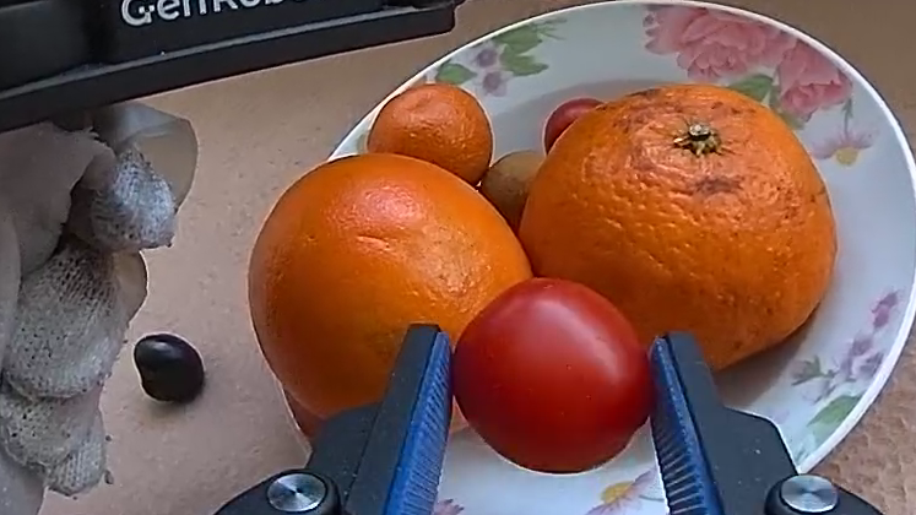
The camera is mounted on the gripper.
Q: Sliding the dark small fruit seen at (x=167, y=367) straight sideways in the image until it meets the red tomato seen at (x=553, y=391), which direction would it travel: left or right?
A: right
Q: If the image were rotated by four quarter turns, would the dark small fruit seen at (x=167, y=367) sit on the left or right?
A: left
Q: Which of the red tomato seen at (x=553, y=391) or the dark small fruit seen at (x=167, y=367) could the wrist camera touch with a longer straight move?
A: the dark small fruit
Q: Adding atmospheric haze in post, where far objects fade toward gray, which of the small mandarin seen at (x=431, y=134) or the red tomato seen at (x=553, y=391) would keep more of its original color?
A: the red tomato
